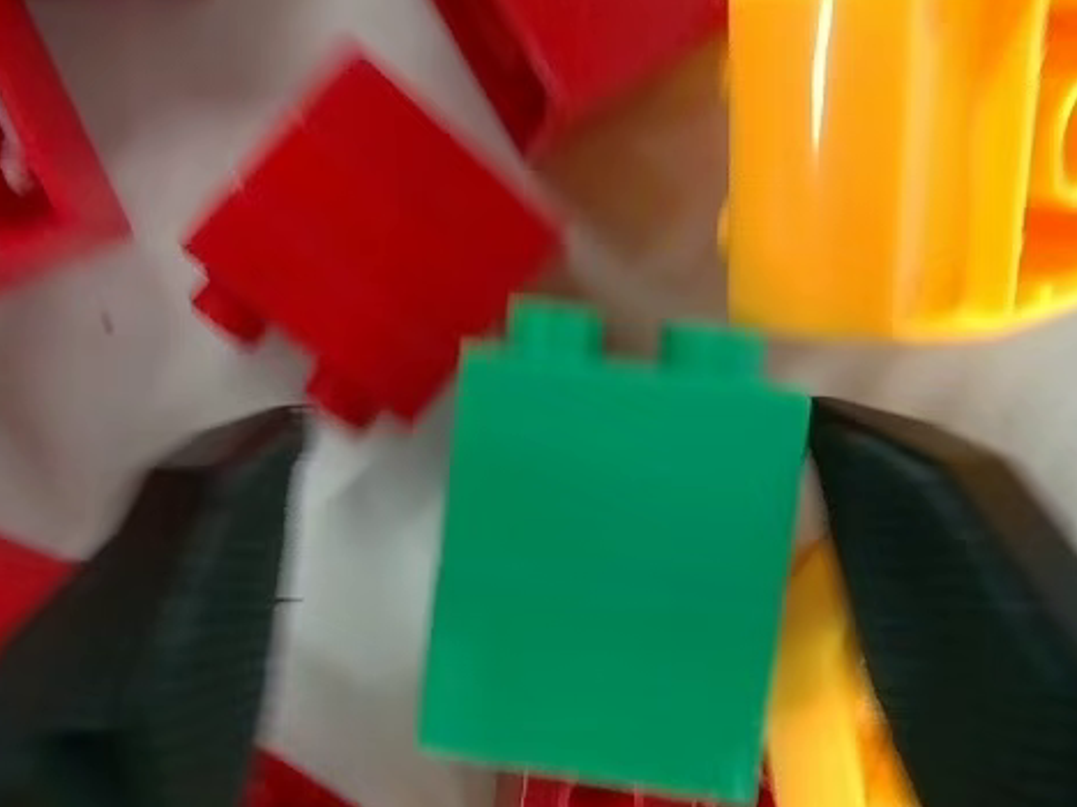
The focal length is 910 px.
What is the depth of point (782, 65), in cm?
8.4
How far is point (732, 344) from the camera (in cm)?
9.0
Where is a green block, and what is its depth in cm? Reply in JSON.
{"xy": [623, 492], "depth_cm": 8.8}
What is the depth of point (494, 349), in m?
0.089
